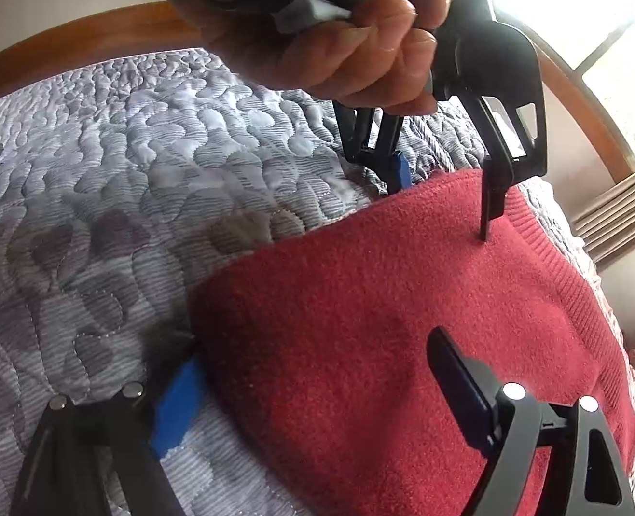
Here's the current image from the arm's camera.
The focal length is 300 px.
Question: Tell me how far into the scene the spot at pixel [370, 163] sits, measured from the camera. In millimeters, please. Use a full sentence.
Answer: From the viewpoint of this photo, the spot at pixel [370, 163] is 183 millimetres away.

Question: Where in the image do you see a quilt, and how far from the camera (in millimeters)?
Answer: [105, 203], 98 millimetres

